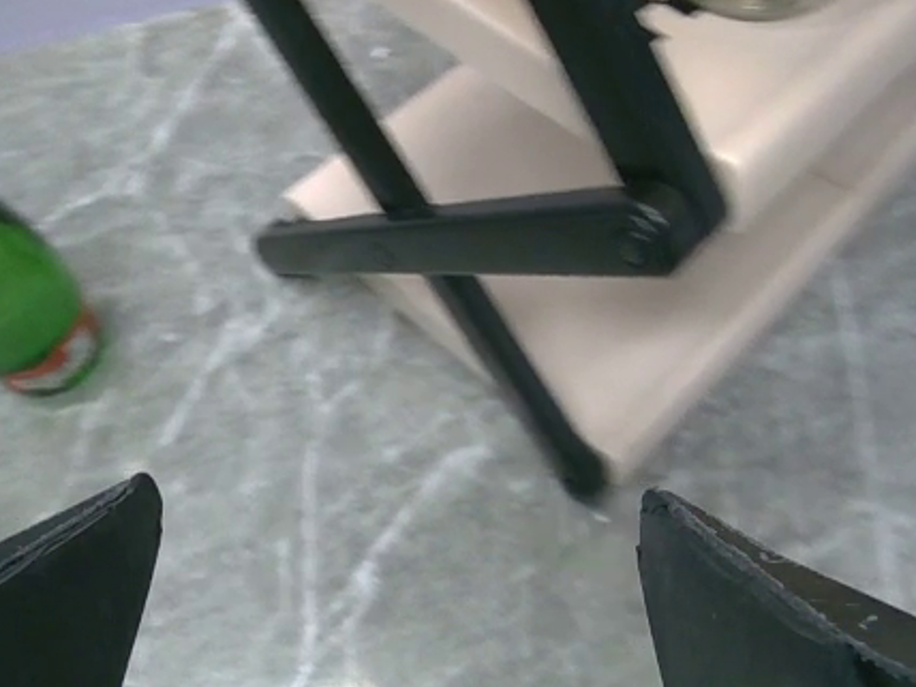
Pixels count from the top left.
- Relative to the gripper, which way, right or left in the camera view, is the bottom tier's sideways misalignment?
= right
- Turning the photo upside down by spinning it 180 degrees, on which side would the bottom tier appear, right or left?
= left
